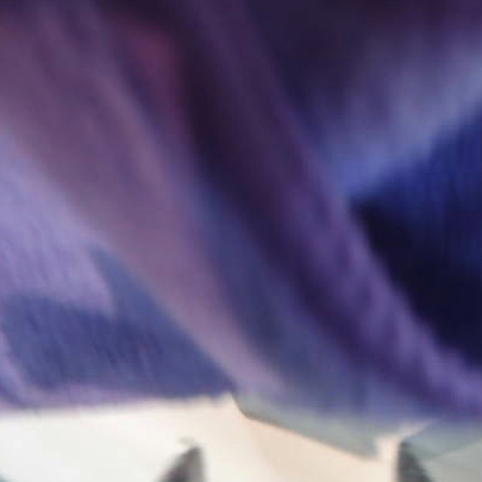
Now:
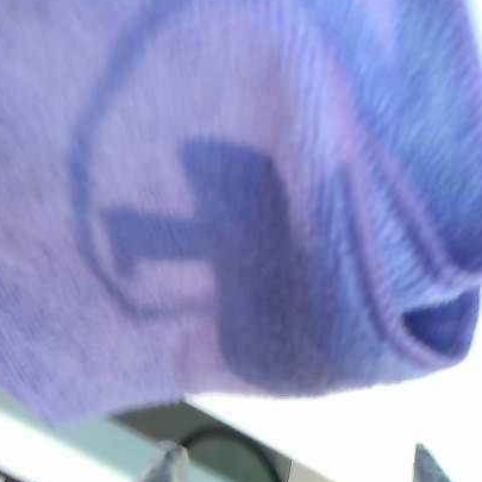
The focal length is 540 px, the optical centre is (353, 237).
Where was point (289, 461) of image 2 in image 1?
out of view
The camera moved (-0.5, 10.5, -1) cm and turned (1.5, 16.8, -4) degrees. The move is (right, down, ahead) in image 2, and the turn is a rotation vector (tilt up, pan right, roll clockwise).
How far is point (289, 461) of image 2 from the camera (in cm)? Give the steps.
In image 1: out of view, so can't triangulate
Depth by eye ≈ 20.4 cm
